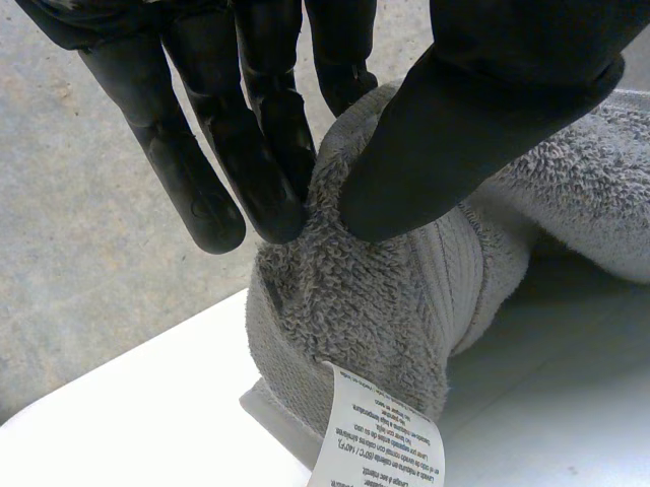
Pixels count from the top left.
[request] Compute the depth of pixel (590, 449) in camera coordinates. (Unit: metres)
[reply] About 0.191 m
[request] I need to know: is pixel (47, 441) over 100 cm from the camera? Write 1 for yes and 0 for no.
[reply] 0
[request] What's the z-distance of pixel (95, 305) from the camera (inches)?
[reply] About 25.4 in
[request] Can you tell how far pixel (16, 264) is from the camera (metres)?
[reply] About 0.601 m
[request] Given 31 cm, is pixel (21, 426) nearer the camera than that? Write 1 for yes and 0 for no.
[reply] 0
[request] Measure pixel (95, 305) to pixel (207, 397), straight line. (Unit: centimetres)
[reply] About 33.0 cm
